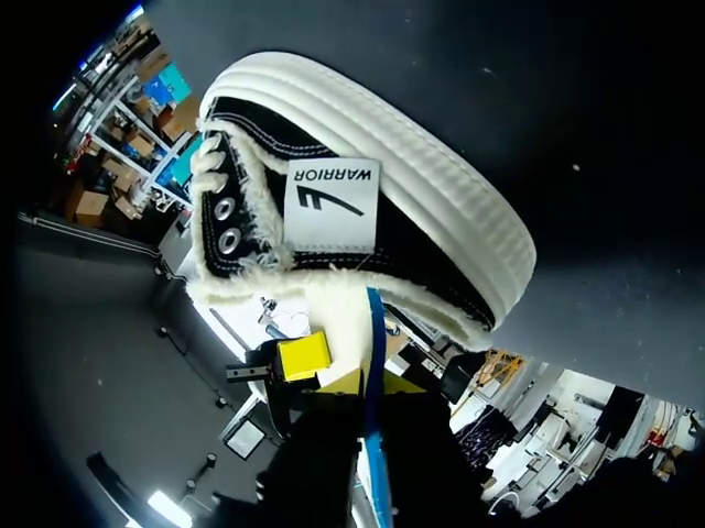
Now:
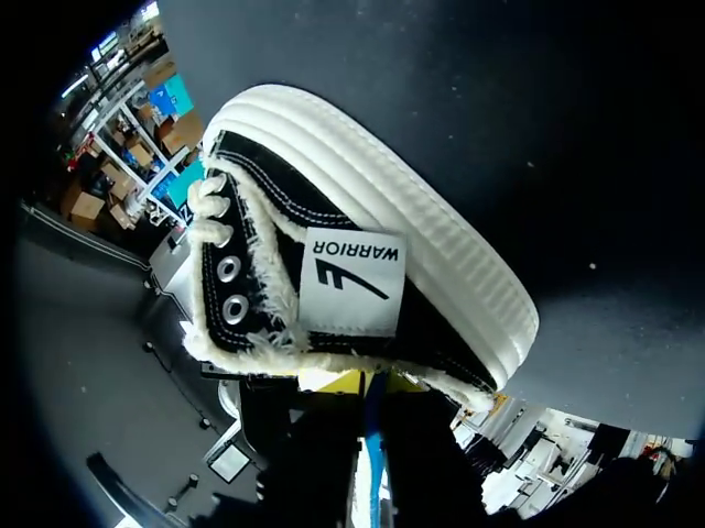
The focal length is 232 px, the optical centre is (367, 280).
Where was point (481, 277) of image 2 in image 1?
[462, 196]
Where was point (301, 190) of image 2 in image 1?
[284, 131]
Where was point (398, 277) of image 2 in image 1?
[372, 194]
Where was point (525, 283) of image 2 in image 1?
[512, 204]
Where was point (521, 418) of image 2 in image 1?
[532, 390]
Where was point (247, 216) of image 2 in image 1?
[239, 161]
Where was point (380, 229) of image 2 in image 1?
[356, 154]
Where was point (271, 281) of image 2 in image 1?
[260, 211]
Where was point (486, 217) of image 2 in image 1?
[460, 136]
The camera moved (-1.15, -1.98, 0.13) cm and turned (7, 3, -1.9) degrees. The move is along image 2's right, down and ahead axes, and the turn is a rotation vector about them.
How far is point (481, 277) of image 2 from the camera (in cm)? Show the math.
Same point in image 1: (462, 196)
Lens distortion: too large to triangulate
Depth ≈ 8.2 cm
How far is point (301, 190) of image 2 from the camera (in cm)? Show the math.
Same point in image 1: (284, 131)
Lens distortion: too large to triangulate
Depth ≈ 8.6 cm
